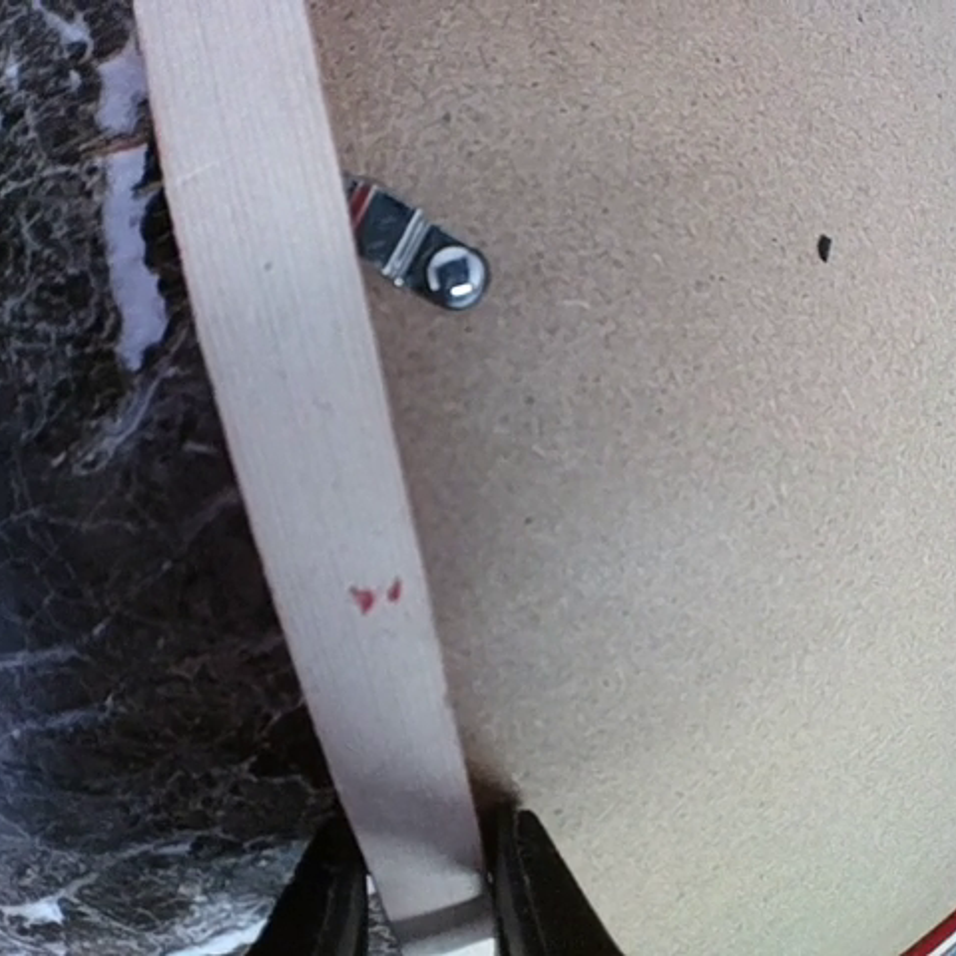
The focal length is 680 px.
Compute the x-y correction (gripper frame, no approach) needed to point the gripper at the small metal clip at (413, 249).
It's 0.3 cm to the left and 8.1 cm up in the gripper's frame.
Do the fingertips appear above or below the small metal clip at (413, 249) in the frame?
In the frame, the fingertips are below the small metal clip at (413, 249).
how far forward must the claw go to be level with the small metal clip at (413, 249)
1.4 cm in the pointing direction.
